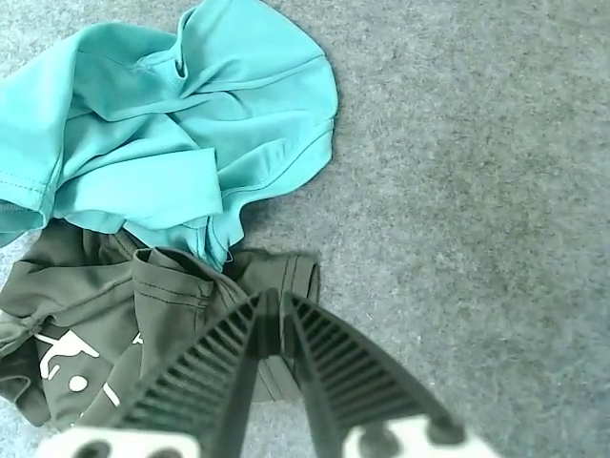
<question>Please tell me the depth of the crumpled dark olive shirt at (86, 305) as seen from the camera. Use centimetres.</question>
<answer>26.1 cm</answer>
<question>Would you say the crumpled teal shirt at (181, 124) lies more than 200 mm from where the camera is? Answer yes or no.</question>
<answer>yes</answer>
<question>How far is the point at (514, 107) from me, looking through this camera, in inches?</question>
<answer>12.1 in</answer>
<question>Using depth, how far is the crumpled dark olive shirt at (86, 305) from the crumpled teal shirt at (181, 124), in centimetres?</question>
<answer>14.1 cm</answer>
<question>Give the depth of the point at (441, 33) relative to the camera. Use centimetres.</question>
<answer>31.9 cm</answer>
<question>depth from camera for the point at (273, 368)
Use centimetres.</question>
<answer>29.7 cm</answer>
